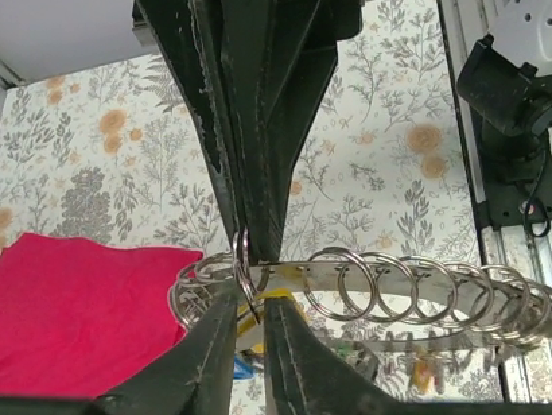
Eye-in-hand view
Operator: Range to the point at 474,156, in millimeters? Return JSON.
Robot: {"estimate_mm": 592}
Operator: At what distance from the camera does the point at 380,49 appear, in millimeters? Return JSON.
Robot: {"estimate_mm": 703}
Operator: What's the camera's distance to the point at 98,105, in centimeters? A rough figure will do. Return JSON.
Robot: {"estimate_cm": 81}
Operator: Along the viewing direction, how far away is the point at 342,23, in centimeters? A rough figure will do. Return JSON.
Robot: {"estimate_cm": 17}
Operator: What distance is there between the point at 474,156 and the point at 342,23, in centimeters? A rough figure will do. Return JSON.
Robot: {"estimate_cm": 46}
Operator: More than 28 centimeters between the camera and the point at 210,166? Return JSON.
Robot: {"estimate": false}
